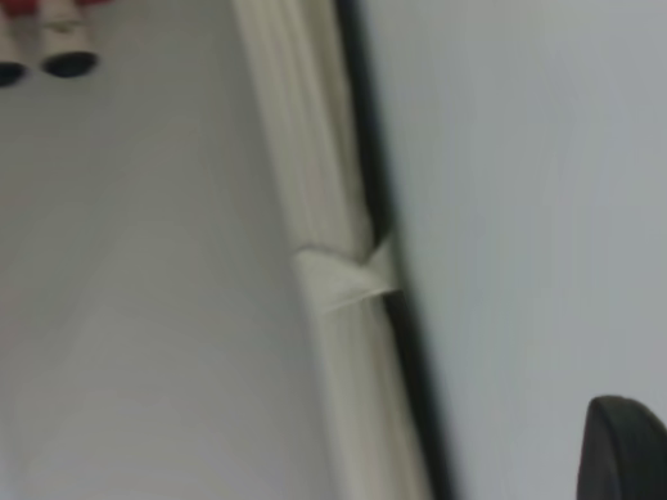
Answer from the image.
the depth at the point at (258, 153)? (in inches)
55.5in
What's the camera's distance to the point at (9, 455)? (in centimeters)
133.5cm
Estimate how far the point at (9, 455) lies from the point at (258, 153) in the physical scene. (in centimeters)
65.8cm
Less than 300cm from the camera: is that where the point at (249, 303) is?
yes
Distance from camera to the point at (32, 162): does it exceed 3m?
no
